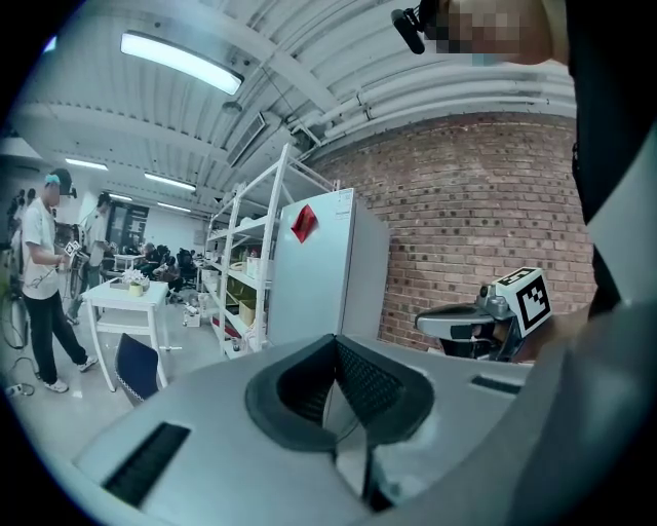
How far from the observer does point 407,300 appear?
986 millimetres

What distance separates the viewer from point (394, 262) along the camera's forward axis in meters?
1.08

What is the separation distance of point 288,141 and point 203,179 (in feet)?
9.51

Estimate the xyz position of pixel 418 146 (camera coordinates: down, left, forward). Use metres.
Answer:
(-0.945, -0.720, 1.023)

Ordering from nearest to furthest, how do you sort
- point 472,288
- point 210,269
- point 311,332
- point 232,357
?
point 311,332
point 472,288
point 232,357
point 210,269

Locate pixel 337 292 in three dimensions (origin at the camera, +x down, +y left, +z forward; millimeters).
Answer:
(129, -22, 607)

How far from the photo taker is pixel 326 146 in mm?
1694

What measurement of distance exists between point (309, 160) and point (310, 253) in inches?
70.40

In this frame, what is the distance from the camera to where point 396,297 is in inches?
40.70

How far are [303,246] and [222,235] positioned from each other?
70.60 inches

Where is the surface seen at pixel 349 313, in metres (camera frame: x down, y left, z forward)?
(0.243, -0.080, 0.671)

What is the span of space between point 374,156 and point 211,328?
3157mm

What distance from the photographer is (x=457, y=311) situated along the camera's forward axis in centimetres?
18.6

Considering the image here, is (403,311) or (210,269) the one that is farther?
(210,269)

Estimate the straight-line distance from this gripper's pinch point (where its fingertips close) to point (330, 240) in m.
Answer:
0.56

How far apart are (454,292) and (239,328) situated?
158.2 centimetres

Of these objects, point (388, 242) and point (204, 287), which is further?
point (204, 287)

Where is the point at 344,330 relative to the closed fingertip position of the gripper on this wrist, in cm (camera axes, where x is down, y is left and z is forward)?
(25.8, -4.8, 53.7)

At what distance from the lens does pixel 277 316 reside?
0.84 meters

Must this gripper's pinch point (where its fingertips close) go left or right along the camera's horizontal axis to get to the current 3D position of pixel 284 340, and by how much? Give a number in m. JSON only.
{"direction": "left", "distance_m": 0.265}

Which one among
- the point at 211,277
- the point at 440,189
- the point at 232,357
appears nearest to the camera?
the point at 440,189

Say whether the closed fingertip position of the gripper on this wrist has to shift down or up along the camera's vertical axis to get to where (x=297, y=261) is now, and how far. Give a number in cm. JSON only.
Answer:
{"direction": "up", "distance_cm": 4.5}

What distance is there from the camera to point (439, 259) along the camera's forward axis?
0.89 m

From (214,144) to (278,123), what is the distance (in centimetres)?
141.6

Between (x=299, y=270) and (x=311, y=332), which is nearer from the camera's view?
(x=311, y=332)

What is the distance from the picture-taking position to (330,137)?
135.8 cm

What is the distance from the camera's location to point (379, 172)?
4.056 feet
